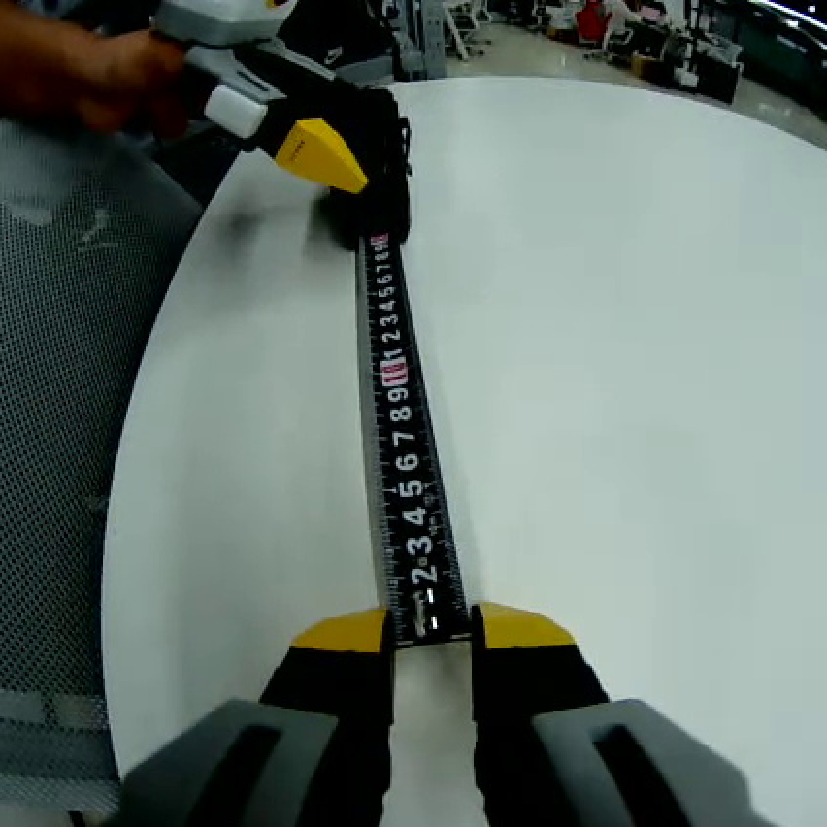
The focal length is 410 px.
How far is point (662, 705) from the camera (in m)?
0.106
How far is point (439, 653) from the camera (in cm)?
12.5
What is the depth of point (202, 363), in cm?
19.6
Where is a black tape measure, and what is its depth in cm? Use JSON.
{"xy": [426, 602], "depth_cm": 11.4}
